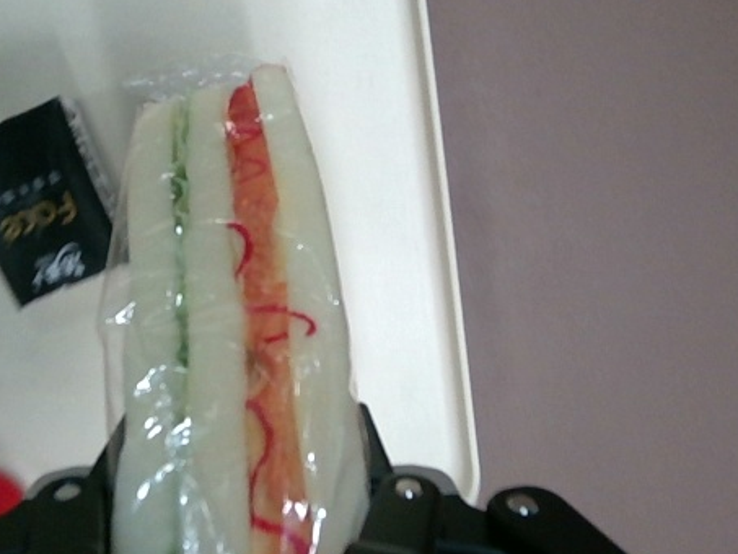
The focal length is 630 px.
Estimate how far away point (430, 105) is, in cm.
27.3
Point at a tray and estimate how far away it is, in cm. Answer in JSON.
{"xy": [12, 2], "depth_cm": 26.9}
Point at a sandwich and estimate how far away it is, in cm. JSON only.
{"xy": [230, 342], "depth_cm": 13.1}
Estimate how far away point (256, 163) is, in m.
0.162
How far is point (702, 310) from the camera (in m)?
0.284
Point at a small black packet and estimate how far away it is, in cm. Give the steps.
Position in the image: (35, 220)
Edge pixels: (5, 119), (77, 283)
Size in pixels = √((77 − 5)² + (283 − 119)²) = 179 px
Physical size ≈ 7.2 cm
Distance from the camera = focal length × physical size ÷ size in pixels = 630 × 7.2 ÷ 179 = 25.3 cm
